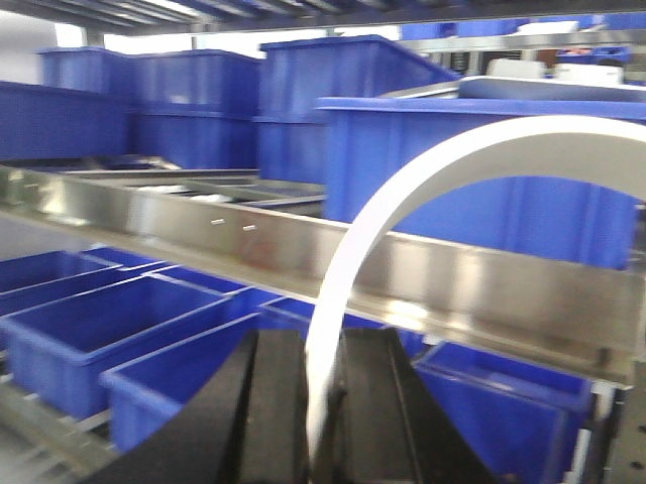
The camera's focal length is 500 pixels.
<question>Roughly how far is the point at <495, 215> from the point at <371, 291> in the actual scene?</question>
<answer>roughly 16.0 cm</answer>
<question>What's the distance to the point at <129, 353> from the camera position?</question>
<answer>roughly 112.6 cm</answer>
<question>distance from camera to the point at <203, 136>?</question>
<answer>roughly 125.6 cm</answer>
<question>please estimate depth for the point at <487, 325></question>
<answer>roughly 50.8 cm</answer>
